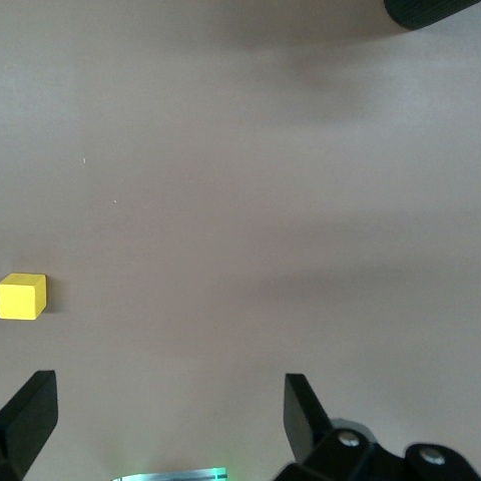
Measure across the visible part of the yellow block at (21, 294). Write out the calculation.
True size ~ 6.7 cm
Edge pixels: (21, 273), (21, 320)
Apparent size = 320 - 273 = 47 px
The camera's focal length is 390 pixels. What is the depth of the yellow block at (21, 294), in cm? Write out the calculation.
Distance from the camera = focal length * true size / apparent size = 390 * 6.7 / 47 = 55.6 cm
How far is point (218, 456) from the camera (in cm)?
64.7
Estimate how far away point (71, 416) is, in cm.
61.3
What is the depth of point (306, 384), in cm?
14.2
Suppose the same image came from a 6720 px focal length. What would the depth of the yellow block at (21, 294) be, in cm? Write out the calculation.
Distance from the camera = focal length * true size / apparent size = 6720 * 6.7 / 47 = 958.0 cm
